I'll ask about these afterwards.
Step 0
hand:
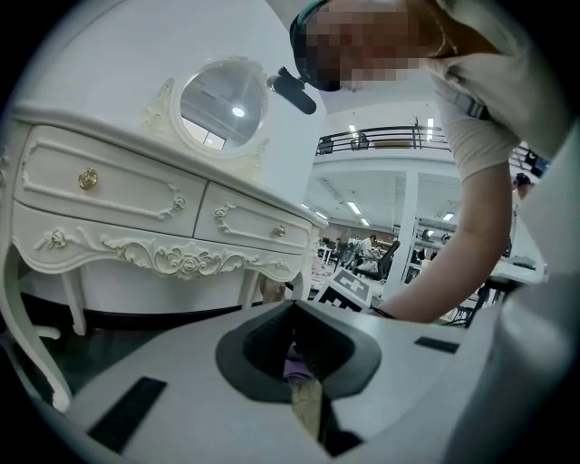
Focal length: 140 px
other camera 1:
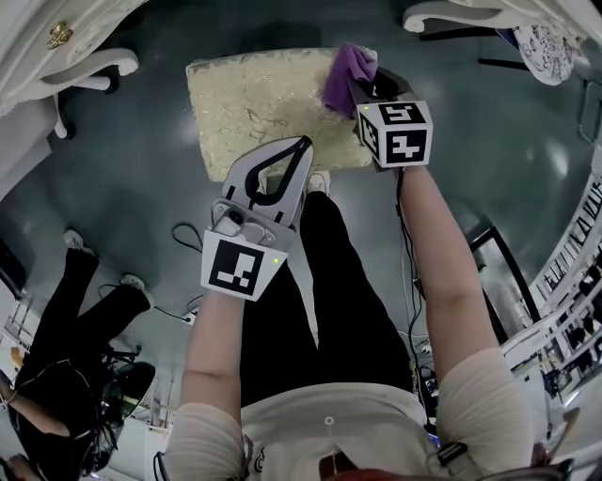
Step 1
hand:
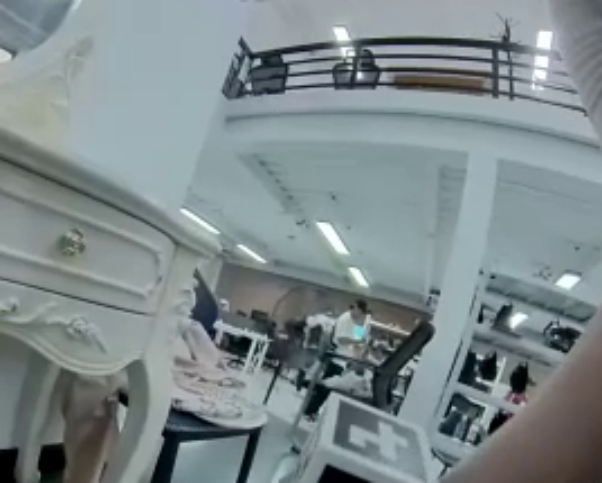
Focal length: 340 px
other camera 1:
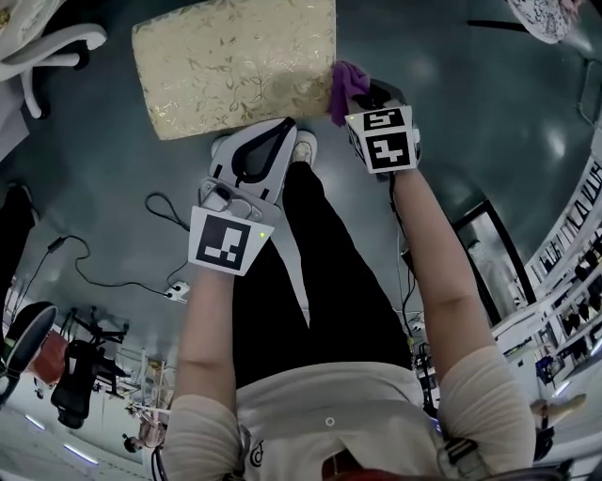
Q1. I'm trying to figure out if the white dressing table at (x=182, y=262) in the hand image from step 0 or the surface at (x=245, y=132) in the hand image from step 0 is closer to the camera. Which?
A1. the white dressing table at (x=182, y=262) in the hand image from step 0

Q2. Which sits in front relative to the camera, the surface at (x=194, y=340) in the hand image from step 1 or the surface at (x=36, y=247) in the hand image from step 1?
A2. the surface at (x=36, y=247) in the hand image from step 1

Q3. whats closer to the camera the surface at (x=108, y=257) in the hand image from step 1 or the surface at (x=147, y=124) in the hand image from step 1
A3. the surface at (x=108, y=257) in the hand image from step 1

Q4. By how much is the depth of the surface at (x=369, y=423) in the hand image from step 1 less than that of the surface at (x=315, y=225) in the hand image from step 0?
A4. 35.2 centimetres

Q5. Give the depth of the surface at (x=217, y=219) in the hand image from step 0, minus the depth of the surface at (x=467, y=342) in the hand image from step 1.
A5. -208.7 centimetres

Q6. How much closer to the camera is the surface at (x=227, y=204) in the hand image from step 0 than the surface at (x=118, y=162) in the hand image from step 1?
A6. 54.5 centimetres

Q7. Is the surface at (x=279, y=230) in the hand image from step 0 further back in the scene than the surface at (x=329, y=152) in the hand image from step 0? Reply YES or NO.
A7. NO

